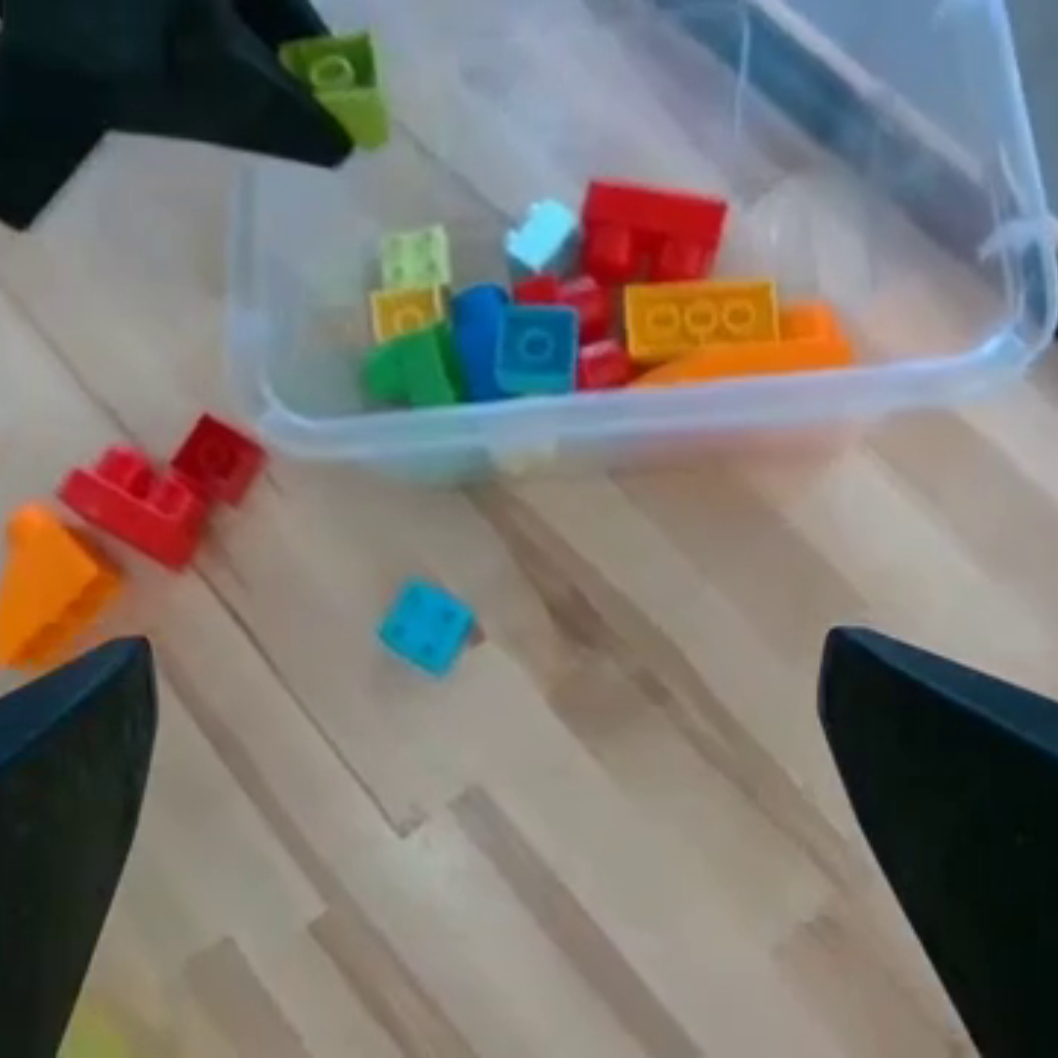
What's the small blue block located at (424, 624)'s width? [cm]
~3.7cm
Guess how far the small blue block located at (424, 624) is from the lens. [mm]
~418mm
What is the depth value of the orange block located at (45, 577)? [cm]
~44.4cm
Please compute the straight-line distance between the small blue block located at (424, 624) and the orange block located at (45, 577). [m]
~0.179m
